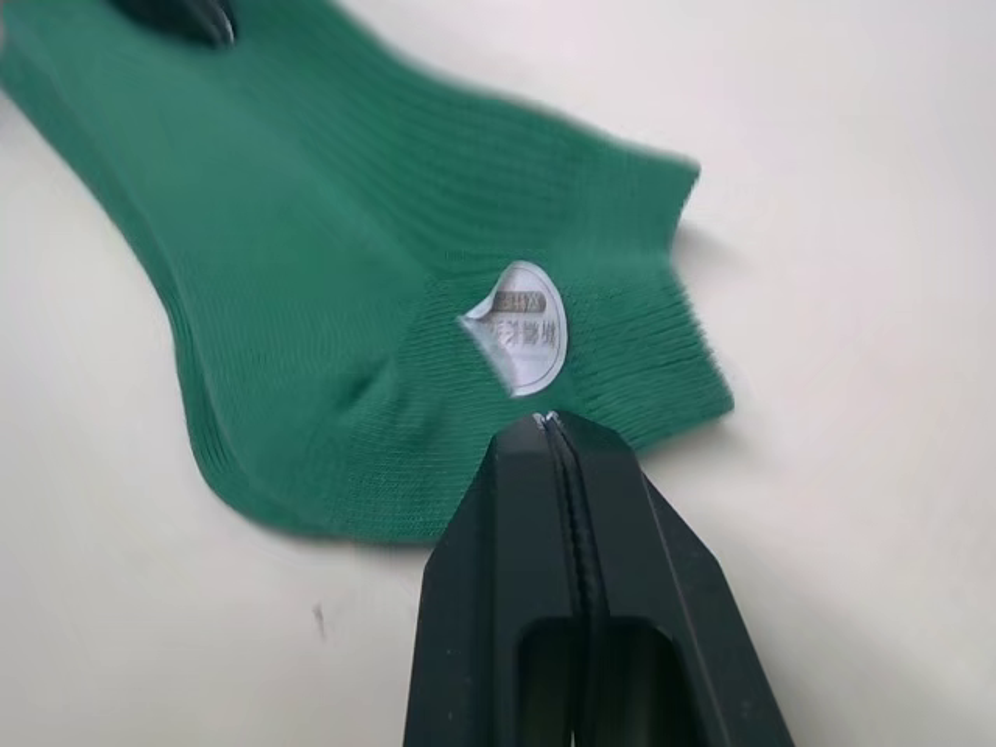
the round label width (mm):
17
